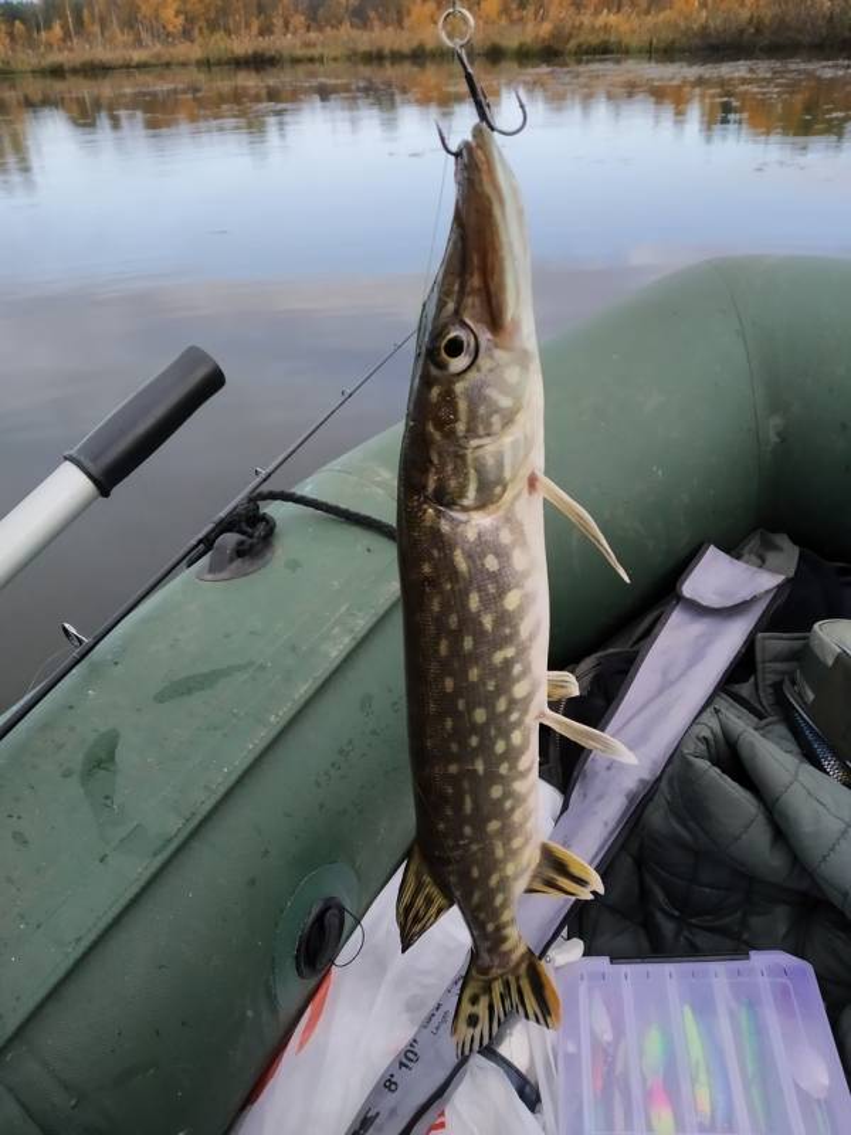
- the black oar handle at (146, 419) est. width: 3.5 cm.
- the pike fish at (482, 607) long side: 46.4 cm.
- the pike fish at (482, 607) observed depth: 64.7 cm.
